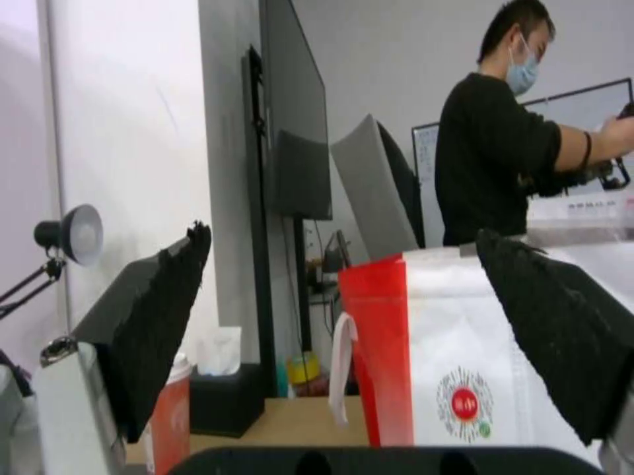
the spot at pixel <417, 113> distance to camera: 275 cm.
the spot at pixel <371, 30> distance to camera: 286 cm.
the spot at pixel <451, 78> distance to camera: 269 cm.
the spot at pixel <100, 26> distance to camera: 102 cm.
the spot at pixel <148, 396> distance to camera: 8 cm.
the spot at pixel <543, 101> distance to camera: 238 cm.
